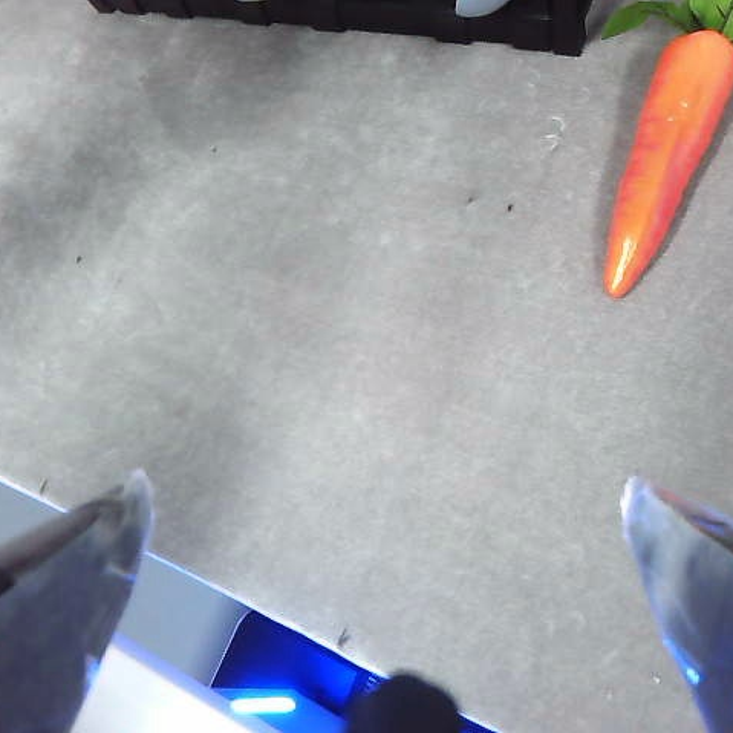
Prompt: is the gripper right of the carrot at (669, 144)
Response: no

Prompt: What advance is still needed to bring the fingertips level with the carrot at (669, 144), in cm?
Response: 24.2

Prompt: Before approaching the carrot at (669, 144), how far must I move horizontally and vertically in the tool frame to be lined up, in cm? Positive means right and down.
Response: 13.7, -5.0

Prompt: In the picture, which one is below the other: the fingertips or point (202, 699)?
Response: point (202, 699)

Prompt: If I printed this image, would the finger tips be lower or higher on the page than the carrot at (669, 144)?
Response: lower

